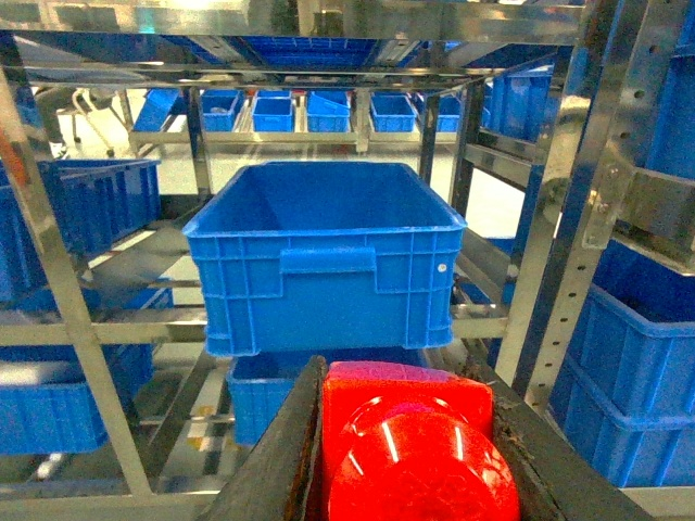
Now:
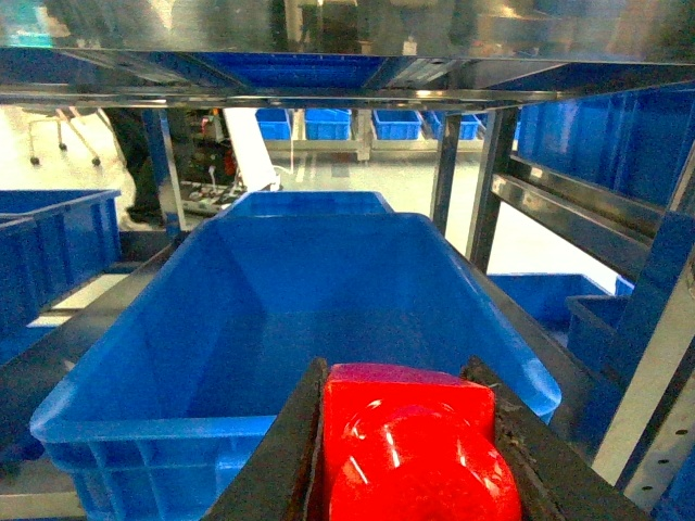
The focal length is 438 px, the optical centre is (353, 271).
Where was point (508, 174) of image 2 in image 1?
[479, 144]
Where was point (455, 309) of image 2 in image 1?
[421, 212]
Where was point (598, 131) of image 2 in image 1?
[540, 104]
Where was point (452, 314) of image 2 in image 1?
[419, 216]
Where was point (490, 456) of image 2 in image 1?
on the gripper
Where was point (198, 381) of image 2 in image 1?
hidden
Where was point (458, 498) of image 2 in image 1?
on the gripper
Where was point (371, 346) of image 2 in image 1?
hidden
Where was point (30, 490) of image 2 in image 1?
[147, 319]
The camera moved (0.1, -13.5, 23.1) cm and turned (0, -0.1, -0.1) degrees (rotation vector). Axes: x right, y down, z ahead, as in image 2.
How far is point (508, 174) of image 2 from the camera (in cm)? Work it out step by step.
In image 1: (479, 144)
Lens distortion: small
With the camera's turn undone = (479, 144) rotated by (0, 0.1, 0.1) degrees = (480, 144)
Disparity in y = 144 - 174 = -30 px
Pixels from centre = 144 - 271 = -127 px
Depth = (focal length * move down - pixels from centre * move ahead) / disparity = (438 * (-13.5) - (-127) * 23.1) / (-30) = (-5913 - (-2933.7)) / (-30) = -2979.3 / (-30) = 99.3 cm
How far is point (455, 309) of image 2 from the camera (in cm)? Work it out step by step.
In image 1: (421, 212)
Lens distortion: small
With the camera's turn undone = (421, 212) rotated by (0, 0.1, 0.1) degrees = (422, 212)
Disparity in y = 212 - 309 = -97 px
Pixels from centre = 212 - 271 = -59 px
Depth = (focal length * move down - pixels from centre * move ahead) / disparity = (438 * (-13.5) - (-59) * 23.1) / (-97) = (-5913 - (-1362.9)) / (-97) = -4550.1 / (-97) = 46.9 cm
